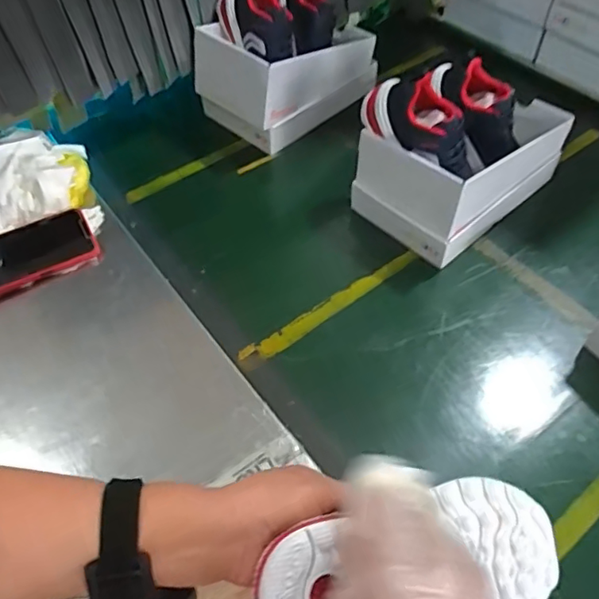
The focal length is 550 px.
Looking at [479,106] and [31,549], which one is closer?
[31,549]

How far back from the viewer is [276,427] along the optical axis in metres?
0.573

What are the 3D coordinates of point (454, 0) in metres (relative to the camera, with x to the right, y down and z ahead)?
(0.314, -0.605, 1.109)

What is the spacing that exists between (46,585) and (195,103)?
0.809 meters

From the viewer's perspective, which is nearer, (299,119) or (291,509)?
(291,509)

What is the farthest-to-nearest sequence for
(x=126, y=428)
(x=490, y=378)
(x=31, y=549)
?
(x=490, y=378), (x=126, y=428), (x=31, y=549)

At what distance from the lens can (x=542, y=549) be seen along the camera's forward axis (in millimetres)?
356

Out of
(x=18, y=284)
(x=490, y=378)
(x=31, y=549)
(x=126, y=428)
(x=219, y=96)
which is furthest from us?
(x=219, y=96)

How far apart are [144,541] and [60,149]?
0.690 meters

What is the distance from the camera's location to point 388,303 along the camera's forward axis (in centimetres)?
71.0

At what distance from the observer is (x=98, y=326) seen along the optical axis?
0.664 m

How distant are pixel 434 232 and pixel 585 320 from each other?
0.712 ft

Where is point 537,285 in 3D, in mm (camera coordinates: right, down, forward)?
(315, -18, 726)

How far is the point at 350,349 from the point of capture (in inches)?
26.31

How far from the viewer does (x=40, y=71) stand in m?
0.768

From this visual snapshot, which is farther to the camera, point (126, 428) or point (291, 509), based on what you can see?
point (126, 428)

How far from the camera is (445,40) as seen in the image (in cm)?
112.8

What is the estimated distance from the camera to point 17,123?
79.7 cm

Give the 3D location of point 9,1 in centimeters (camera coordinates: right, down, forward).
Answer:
(-36.3, -37.3, 68.5)

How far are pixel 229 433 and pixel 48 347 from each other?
25.0 cm

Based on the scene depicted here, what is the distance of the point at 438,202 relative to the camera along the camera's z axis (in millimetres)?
707

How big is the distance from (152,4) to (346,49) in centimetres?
30.9

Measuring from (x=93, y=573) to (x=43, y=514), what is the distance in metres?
0.043
